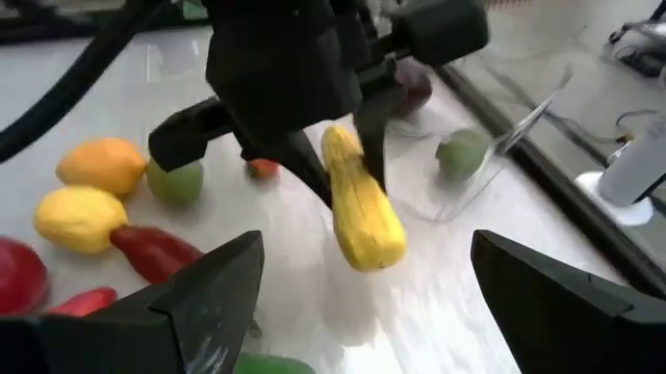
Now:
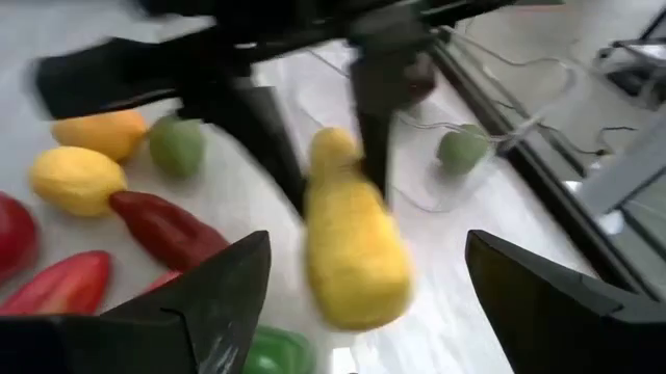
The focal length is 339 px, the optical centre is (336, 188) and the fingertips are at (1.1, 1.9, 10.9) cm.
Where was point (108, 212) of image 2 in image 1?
[111, 248]
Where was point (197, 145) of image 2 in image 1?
[196, 174]
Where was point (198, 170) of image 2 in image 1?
[199, 199]
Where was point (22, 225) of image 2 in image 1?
[28, 268]
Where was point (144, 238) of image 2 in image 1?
[144, 271]
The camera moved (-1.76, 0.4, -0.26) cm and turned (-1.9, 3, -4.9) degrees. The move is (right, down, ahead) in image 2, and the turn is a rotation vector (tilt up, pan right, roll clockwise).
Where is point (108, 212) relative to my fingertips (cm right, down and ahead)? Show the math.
In image 1: (111, 248)
Lens distortion: small
Corrected for the turn = (111, 248) rotated by (1.9, -3, 4.9) degrees = (82, 218)
Parallax in x = 82 - 108 = -26 px
Pixels from centre = 82 - 336 = -254 px
Depth = (focal length × move right - pixels from centre × move ahead) / parallax = (339 × (-1.76) - (-254) × (-0.26)) / (-26) = (-596.64 - 66.04) / (-26) = -662.68 / (-26) = 25.5 cm
Right of the camera = (x - centre x) × depth / focal length = (108 - 336) × 25.5 / 339 = -17.2 cm
Down from the camera = (y - centre y) × depth / focal length = (212 - 188) × 25.5 / 339 = 1.8 cm
From the fingertips = (right, down, depth) - fingertips = (-17.2, 1.8, 25.5) - (1.1, 1.9, 10.9) = (-18.3, -0.1, 14.6) cm
Is that point where the fingertips would close? no
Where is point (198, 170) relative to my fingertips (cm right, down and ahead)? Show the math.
In image 1: (199, 199)
Lens distortion: small
Corrected for the turn = (199, 199) rotated by (1.9, -3, 4.9) degrees = (178, 175)
Parallax in x = 178 - 198 = -20 px
Pixels from centre = 178 - 336 = -158 px
Depth = (focal length × move right - pixels from centre × move ahead) / parallax = (339 × (-1.76) - (-158) × (-0.26)) / (-20) = (-596.64 - 41.08) / (-20) = -637.72 / (-20) = 31.9 cm
Right of the camera = (x - centre x) × depth / focal length = (198 - 336) × 31.9 / 339 = -13.0 cm
Down from the camera = (y - centre y) × depth / focal length = (170 - 188) × 31.9 / 339 = -1.7 cm
From the fingertips = (right, down, depth) - fingertips = (-13.0, -1.7, 31.9) - (1.1, 1.9, 10.9) = (-14.1, -3.6, 21.0) cm
Is that point where the fingertips would close? no
